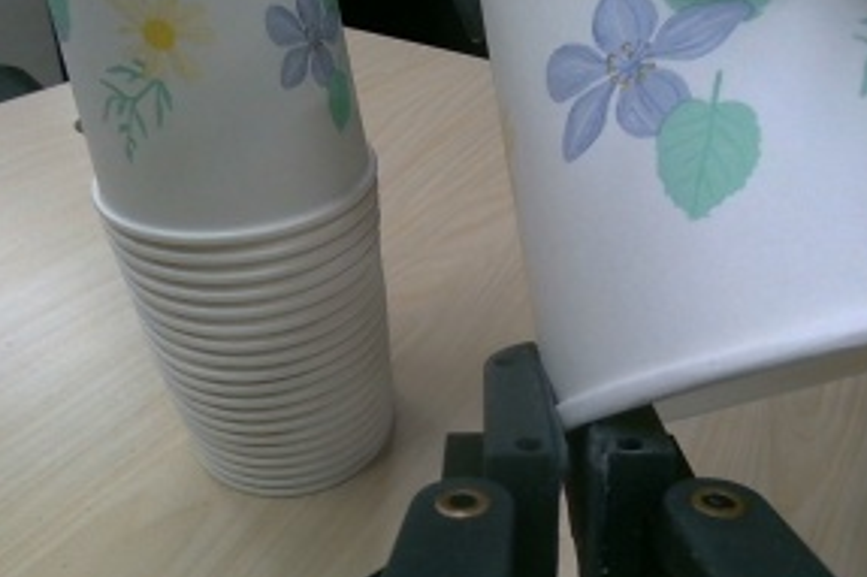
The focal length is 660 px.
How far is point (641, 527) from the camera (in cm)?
7.9
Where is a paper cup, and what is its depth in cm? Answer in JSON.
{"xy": [768, 243], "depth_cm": 7.8}
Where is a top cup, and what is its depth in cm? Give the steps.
Location: (209, 77)
Edges: (80, 113), (357, 113)
Size in the image = 357 - 80 = 277 px
Actual size ~ 6.1 cm
Distance from the camera = focal length * actual size / size in the image = 660 * 6.1 / 277 = 14.5 cm
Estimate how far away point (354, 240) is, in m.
0.177
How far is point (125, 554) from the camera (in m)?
0.202
